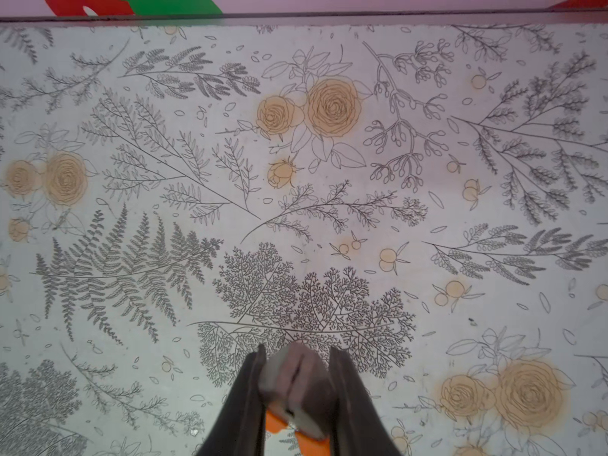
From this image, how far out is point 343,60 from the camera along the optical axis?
0.18m

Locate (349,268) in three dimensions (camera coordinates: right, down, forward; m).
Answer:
(0.032, 0.026, 0.182)

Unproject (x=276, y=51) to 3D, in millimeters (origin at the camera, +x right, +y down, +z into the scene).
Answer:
(-20, -119, 182)

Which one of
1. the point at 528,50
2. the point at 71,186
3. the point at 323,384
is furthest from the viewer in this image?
the point at 71,186

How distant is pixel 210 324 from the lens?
19.0 cm

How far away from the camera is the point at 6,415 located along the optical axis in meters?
0.20

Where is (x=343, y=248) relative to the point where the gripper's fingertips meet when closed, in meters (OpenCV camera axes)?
(0.030, -0.036, 0.086)

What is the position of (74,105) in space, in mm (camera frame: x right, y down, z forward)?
(-182, -91, 194)

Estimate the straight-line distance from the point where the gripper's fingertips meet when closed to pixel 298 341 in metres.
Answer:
0.09

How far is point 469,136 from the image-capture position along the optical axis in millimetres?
174

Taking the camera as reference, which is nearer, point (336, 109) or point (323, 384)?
point (323, 384)

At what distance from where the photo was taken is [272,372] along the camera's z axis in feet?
0.23

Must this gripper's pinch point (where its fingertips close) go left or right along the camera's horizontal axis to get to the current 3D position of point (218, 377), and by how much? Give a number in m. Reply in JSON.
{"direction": "left", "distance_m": 0.061}

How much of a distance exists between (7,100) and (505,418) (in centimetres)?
43.4

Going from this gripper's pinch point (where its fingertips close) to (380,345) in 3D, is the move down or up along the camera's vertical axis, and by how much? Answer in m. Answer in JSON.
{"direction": "down", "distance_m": 0.027}

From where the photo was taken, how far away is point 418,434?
0.594 ft

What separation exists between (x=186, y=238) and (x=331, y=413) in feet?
0.53

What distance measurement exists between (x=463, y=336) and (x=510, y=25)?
0.640 ft

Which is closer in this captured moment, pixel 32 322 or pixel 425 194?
pixel 425 194

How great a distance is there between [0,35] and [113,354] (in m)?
0.26

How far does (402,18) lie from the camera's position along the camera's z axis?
0.581 feet

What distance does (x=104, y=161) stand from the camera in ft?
0.63

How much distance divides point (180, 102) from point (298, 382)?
0.20 meters

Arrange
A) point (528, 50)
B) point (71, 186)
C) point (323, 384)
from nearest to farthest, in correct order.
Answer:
point (323, 384) < point (528, 50) < point (71, 186)

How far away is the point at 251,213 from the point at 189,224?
48 mm

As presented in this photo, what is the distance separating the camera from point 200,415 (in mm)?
193
